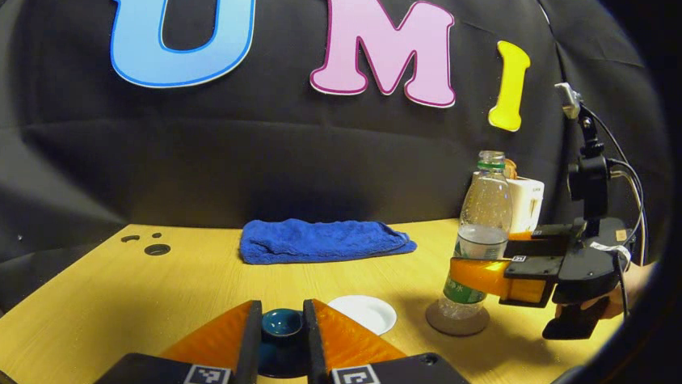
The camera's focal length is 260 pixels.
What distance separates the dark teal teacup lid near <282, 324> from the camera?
about 0.118 m
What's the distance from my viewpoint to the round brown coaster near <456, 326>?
about 0.265 m
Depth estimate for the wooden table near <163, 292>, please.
about 0.284 m
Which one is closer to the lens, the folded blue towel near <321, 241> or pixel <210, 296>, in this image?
pixel <210, 296>
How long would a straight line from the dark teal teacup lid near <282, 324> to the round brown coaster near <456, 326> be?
about 0.260 m
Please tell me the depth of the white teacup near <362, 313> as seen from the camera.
about 0.300 m
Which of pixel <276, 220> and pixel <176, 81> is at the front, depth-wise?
pixel <176, 81>
